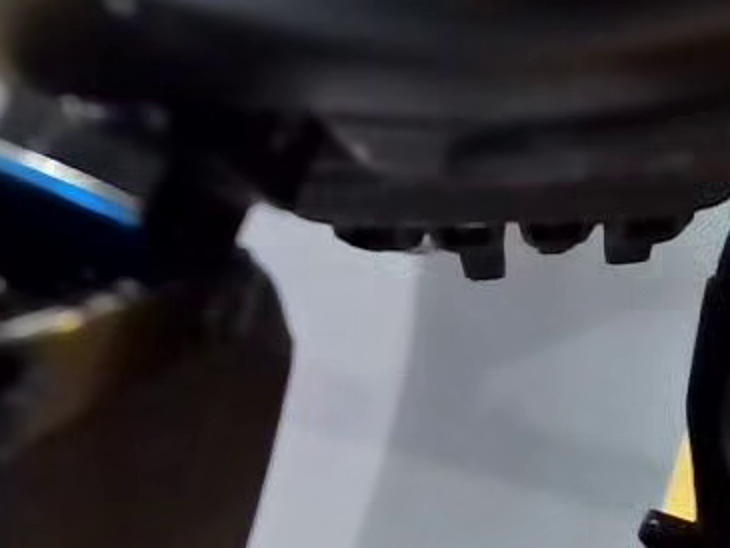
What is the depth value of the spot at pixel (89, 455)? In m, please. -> about 0.046 metres
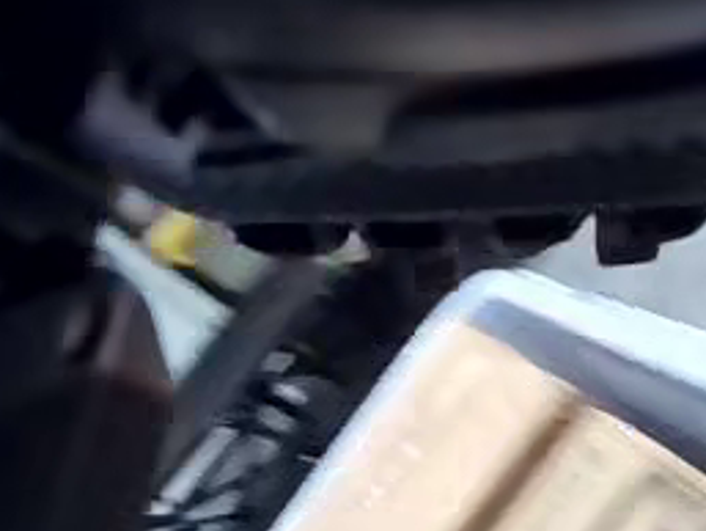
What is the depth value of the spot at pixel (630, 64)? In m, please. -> about 0.056 metres
